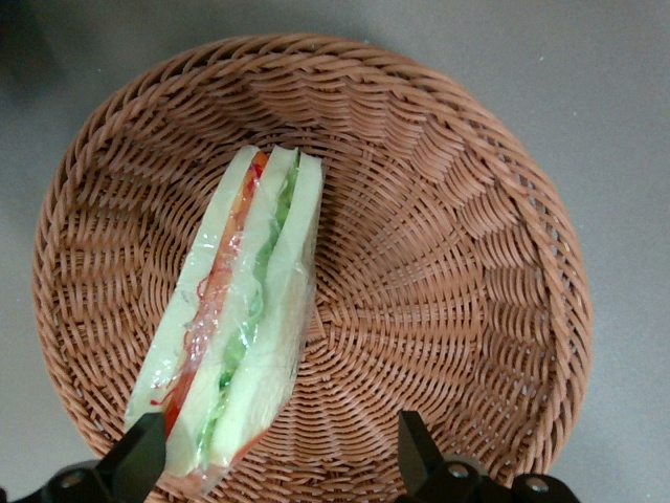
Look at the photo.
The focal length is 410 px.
depth of the wrapped sandwich at <236, 326>:
0.17 metres
pixel <136, 316> or pixel <533, 203> in front:
pixel <533, 203>
which nearer pixel <373, 106> vs pixel <605, 405>:
pixel <373, 106>
Distance (pixel <373, 106>, the wrapped sandwich at <236, 326>):
0.12 metres
pixel <379, 359> z distance from camera:
0.25 metres
pixel <110, 62> rearward offset from pixel <191, 283>:
0.08 metres
